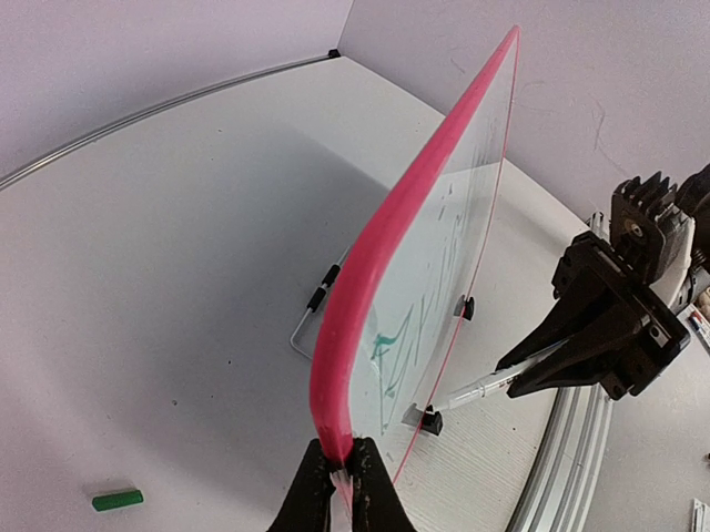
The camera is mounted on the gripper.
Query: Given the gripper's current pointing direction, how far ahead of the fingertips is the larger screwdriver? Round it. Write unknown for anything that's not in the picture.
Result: unknown
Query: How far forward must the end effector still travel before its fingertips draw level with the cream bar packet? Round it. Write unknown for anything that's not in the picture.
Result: unknown
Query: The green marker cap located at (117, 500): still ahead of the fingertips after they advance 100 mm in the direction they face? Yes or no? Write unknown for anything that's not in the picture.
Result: No
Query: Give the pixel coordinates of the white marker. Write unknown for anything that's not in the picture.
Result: (472, 390)
